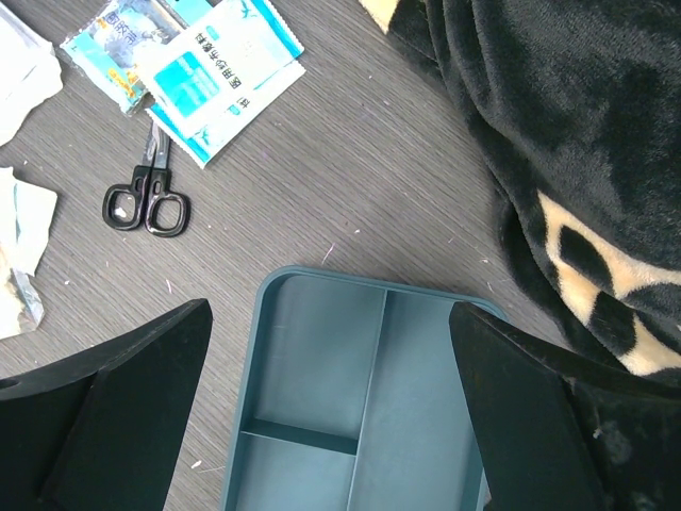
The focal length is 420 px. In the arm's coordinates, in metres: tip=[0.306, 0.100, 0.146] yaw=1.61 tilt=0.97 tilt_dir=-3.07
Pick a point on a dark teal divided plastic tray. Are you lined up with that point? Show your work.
Dark teal divided plastic tray: at (353, 423)
Where the gripper would land if lowered vertically: (341, 305)
Offset right in the image: about 0.008 m
Offset up in the image: about -0.078 m
Image right, in the arm's axes = (cos(yaw), sin(yaw)) = (cos(1.61), sin(1.61)) = (-0.039, 0.999)
Image up, in the arm's axes = (-sin(yaw), cos(yaw)) = (-0.999, -0.039)
Move = offset right * image right + offset up * image up = 0.008 * (-0.039, 0.999) + (-0.078) * (-0.999, -0.039) = (0.078, 0.011) m
Target = tip + move = (0.306, 0.100) + (0.078, 0.011) = (0.384, 0.111) m
Distance to move = sqrt(0.078^2 + 0.011^2) = 0.079 m
Lined up (within 0.02 m)? 0.079 >= 0.02, so no
